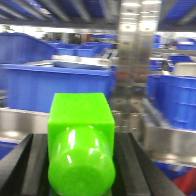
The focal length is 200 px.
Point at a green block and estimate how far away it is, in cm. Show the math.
Position in the image: (81, 118)
Opposite edges: (47, 144), (114, 144)
Size in the image = 114 − 47 = 67 px
Physical size ≈ 3.2 cm
Distance from the camera = focal length × physical size ÷ size in the image = 200 × 3.2 ÷ 67 = 9.6 cm
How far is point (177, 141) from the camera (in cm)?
59.7
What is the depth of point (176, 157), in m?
0.60
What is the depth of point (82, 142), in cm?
8.6
